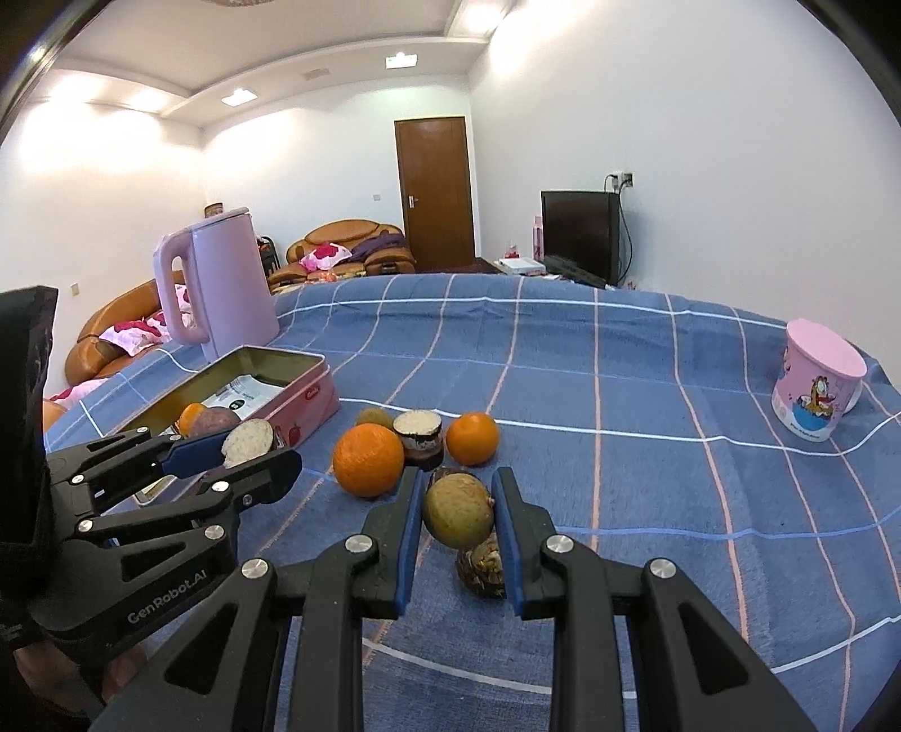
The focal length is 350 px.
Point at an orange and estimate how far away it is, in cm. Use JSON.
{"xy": [367, 458], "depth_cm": 19.3}
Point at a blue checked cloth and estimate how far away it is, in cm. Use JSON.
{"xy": [630, 405], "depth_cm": 26.7}
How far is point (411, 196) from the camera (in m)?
3.81
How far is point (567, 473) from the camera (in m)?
0.21
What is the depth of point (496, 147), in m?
2.84
